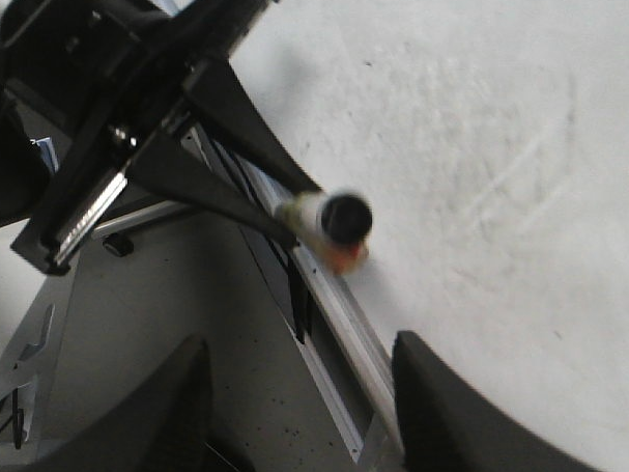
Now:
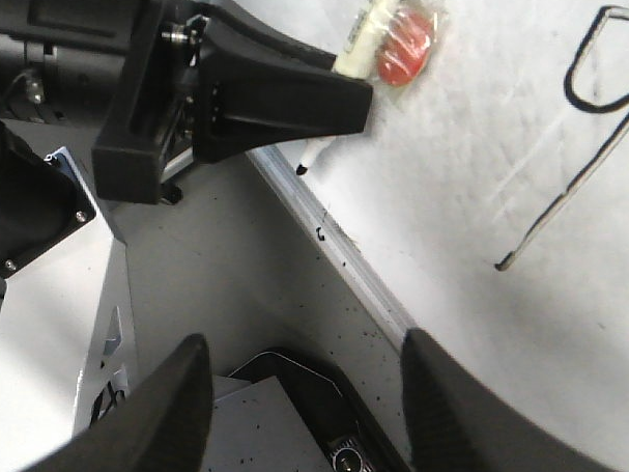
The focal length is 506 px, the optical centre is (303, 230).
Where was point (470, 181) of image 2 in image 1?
[452, 193]
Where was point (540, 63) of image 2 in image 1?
[530, 93]
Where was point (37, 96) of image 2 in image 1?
moved
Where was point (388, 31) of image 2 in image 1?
moved
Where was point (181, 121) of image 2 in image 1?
moved
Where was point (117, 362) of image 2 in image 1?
[31, 371]
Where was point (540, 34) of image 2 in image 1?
[533, 70]
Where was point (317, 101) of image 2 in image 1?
moved
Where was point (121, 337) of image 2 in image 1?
[46, 342]
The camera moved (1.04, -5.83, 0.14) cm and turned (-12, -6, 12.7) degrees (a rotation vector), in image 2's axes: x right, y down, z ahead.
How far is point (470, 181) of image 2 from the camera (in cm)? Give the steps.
Match in image 1: (452, 193)
Lens distortion: small
Without the rotation = (452, 193) rotated by (12, 6, -12.7) degrees = (495, 39)
Disparity in y = 39 − 181 = -142 px
Pixels from centre = 39 − 230 = -191 px
Depth = (focal length × move down − pixels from centre × move ahead) / disparity = (506 × (-5.83) − (-191) × 0.14) / (-142) = (-2949.98 − (-26.74)) / (-142) = -2923.24 / (-142) = 20.6 cm
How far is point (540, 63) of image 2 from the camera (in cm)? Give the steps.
Match in image 1: (530, 93)
Lens distortion: small
Without the rotation = (530, 93) rotated by (12, 6, -12.7) degrees = (569, -103)
Disparity in y = -103 − 63 = -166 px
Pixels from centre = -103 − 230 = -333 px
Depth = (focal length × move down − pixels from centre × move ahead) / disparity = (506 × (-5.83) − (-333) × 0.14) / (-166) = (-2949.98 − (-46.62)) / (-166) = -2903.36 / (-166) = 17.5 cm
